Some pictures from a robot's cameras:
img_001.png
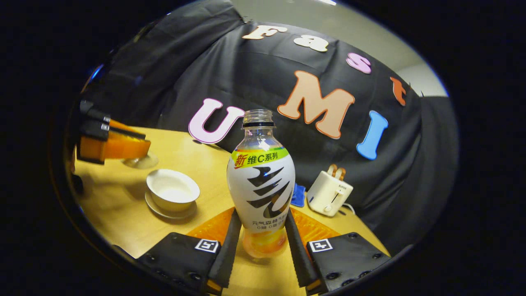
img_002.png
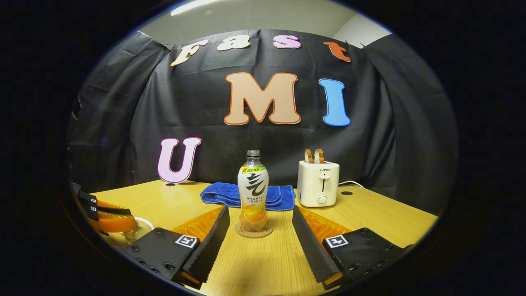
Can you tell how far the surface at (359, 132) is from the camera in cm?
55.5 cm.
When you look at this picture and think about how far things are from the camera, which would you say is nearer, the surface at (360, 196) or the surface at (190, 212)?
The surface at (190, 212).
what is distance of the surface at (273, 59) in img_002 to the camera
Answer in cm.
60.7 cm.
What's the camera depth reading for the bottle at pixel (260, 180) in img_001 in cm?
8.7 cm.
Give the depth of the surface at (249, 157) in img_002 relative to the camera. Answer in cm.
25.8 cm.
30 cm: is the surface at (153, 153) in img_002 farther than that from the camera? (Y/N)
Y.
